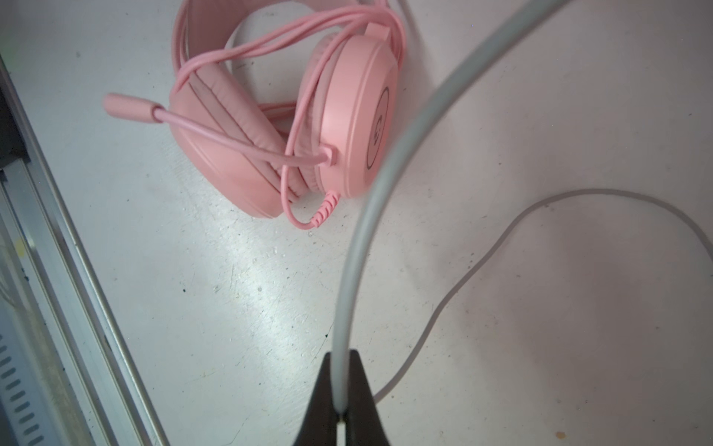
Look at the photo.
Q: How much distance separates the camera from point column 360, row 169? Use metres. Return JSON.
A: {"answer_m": 0.153}
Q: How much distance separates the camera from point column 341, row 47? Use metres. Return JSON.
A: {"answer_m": 0.138}
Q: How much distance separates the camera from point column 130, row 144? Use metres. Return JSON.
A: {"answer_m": 0.244}
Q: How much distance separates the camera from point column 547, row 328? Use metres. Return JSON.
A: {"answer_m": 0.219}
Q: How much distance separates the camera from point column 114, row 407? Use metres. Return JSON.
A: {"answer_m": 0.237}
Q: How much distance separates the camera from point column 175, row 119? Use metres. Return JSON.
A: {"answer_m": 0.100}
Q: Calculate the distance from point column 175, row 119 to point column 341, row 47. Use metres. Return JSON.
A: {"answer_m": 0.093}
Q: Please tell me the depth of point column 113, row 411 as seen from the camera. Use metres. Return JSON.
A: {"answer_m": 0.237}
